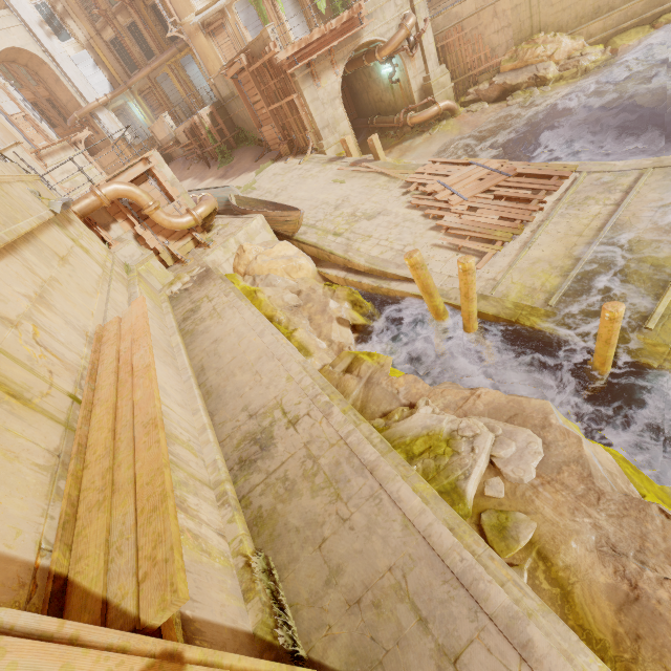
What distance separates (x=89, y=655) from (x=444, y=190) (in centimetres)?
1319

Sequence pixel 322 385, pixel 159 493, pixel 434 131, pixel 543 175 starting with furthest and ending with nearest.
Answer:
pixel 434 131, pixel 543 175, pixel 322 385, pixel 159 493

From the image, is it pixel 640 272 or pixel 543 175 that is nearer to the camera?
pixel 640 272

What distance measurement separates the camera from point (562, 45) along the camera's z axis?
1675 centimetres

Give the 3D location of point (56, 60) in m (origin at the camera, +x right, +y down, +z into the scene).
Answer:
(-23.55, -23.20, 28.28)

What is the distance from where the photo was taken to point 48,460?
2.52 m

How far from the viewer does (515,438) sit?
4555mm

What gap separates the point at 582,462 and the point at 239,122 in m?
25.7

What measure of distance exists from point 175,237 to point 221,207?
171 inches

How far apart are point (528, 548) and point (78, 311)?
6551 millimetres

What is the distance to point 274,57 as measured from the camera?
49.5 ft

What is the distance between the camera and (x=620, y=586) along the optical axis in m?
3.15

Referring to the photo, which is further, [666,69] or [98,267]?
[666,69]

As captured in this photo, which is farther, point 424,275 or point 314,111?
point 314,111

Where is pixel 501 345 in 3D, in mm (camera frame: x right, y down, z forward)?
(4121, 247, 8320)

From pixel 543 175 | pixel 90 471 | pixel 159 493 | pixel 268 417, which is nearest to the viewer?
pixel 159 493

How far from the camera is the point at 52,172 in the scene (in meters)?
25.0

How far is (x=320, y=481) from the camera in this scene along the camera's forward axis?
366cm

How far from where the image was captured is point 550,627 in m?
2.47

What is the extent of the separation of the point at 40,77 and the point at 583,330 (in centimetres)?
4484

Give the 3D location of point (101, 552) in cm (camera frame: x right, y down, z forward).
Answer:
(-132, 122, 189)

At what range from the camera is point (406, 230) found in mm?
11336

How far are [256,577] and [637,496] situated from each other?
421cm
